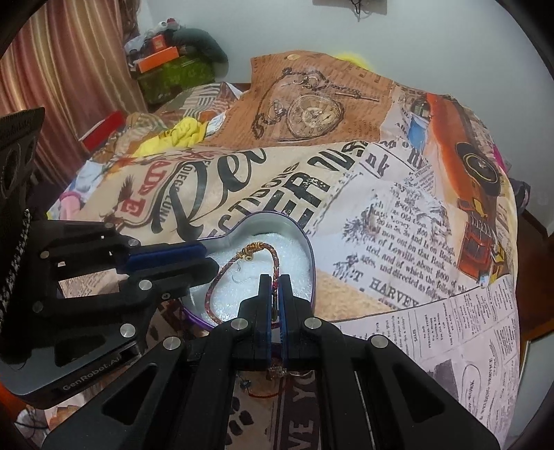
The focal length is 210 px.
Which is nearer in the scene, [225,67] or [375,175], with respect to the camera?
[375,175]

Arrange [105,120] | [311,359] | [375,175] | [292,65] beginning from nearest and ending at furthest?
[311,359] < [375,175] < [292,65] < [105,120]

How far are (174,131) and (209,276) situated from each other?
498 millimetres

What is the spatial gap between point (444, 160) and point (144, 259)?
0.525 m

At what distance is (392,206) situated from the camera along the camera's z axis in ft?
0.628

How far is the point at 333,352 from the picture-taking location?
6.2cm

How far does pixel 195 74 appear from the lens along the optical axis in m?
1.203

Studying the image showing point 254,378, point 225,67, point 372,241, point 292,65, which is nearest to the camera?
point 254,378

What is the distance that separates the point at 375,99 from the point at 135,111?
176.1cm

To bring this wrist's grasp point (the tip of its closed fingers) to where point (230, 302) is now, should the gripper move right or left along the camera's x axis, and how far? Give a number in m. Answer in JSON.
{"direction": "left", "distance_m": 0.027}

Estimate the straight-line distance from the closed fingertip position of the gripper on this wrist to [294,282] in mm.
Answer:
18

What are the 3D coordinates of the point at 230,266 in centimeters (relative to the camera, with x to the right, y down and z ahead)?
(-2.8, 2.7, 15.0)

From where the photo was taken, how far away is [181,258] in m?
0.123

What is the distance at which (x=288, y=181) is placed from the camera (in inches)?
8.33

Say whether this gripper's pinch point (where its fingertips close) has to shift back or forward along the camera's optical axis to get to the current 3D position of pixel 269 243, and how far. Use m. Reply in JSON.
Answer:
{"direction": "forward", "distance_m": 0.032}

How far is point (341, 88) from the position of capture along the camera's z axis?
0.409 m

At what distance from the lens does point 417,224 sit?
0.176 meters

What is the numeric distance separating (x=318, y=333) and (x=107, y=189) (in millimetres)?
368

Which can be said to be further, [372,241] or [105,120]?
[105,120]

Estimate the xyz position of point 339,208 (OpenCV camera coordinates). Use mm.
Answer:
(67, -19, 199)

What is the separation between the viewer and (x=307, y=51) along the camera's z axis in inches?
19.29

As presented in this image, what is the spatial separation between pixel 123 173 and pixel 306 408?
37.7cm

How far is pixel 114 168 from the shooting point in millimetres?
303

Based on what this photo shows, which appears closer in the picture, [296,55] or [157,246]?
[157,246]

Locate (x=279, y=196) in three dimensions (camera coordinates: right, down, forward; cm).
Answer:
(0.9, -3.1, 20.3)

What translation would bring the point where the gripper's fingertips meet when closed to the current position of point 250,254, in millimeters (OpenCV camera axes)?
(-15, -18, 25)

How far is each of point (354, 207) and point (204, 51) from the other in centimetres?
161.4
